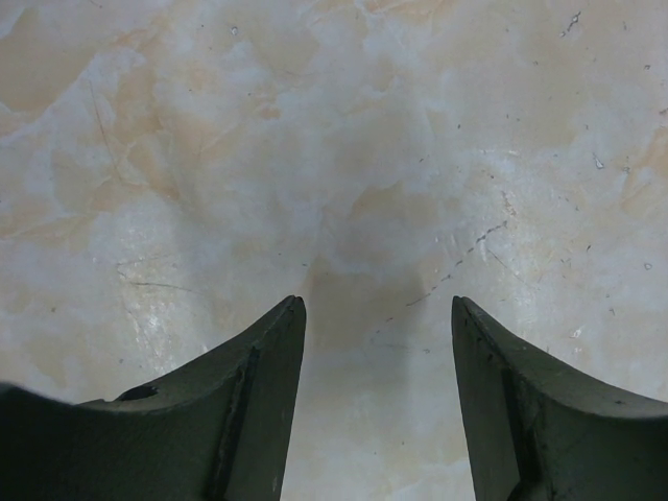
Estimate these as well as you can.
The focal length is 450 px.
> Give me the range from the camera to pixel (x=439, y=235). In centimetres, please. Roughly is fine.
16 centimetres
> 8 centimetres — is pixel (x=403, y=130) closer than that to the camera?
No
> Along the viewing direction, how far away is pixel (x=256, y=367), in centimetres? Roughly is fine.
9 centimetres
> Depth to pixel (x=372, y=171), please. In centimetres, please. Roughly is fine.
16 centimetres
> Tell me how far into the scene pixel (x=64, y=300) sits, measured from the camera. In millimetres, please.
166 millimetres
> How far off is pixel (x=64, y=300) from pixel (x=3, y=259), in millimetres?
24 millimetres
